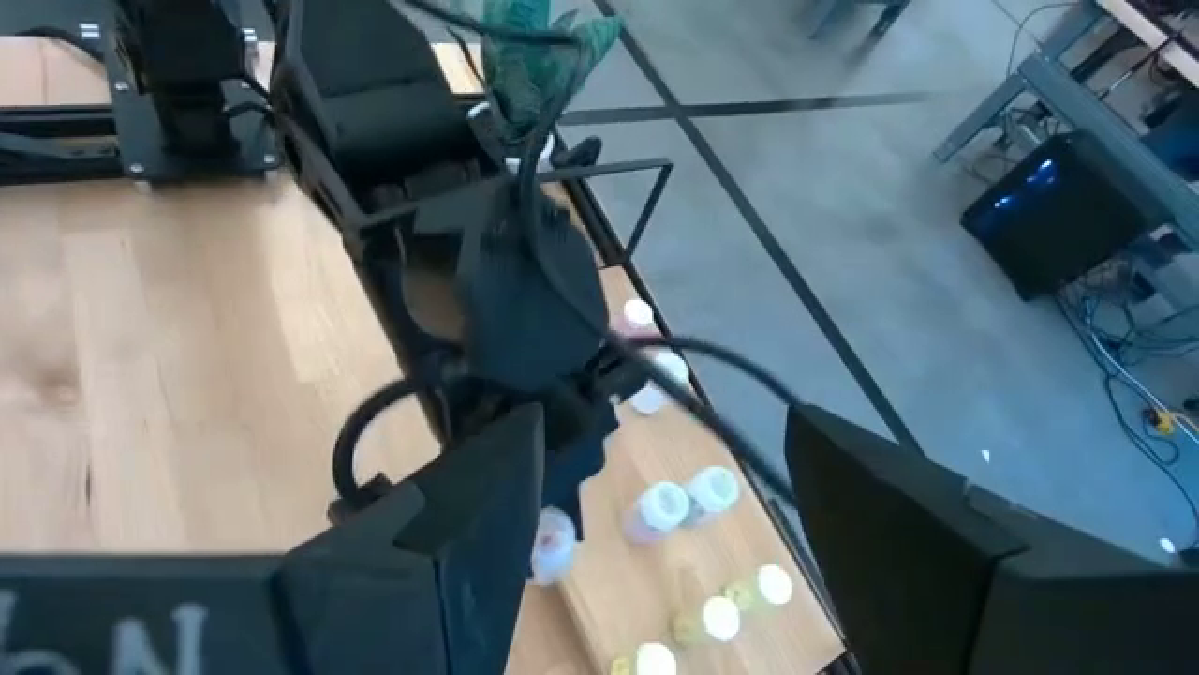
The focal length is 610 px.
the bottle near x=656, y=514 breadth (mm) = 34
the bottle near x=656, y=514 distance from lens (mm) = 445
